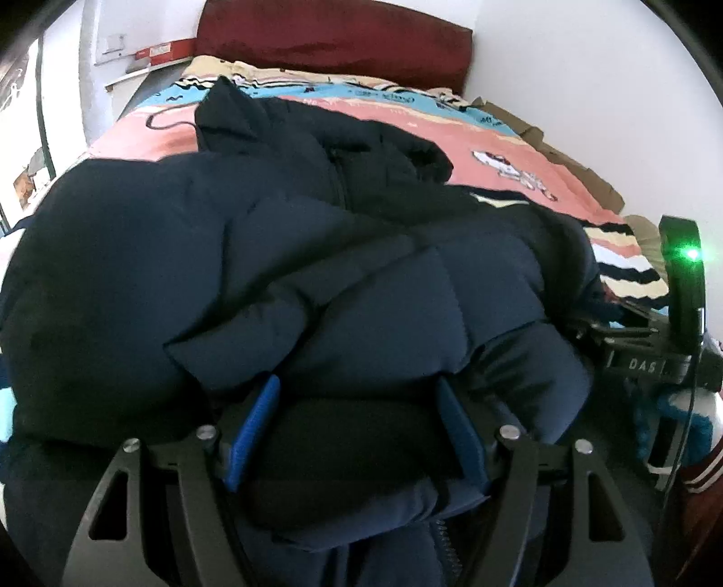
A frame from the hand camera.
How far away from the viewer does pixel column 226, row 91 sit? Report lengths in centimeters. Digits only.
19.8
Pixel column 466, row 254 — depth? Report lengths in centimeters. Digits only.
11.8
Pixel column 550, row 183 is how far from the camera? Report lengths in centimeters. Digits only.
60.9
Between pixel column 255, row 329 and pixel column 269, row 231, what's closest to the camera?
pixel column 255, row 329
dist pixel column 255, row 329 to pixel column 269, row 231? Report lengths in centimeters. Digits only.
5.6
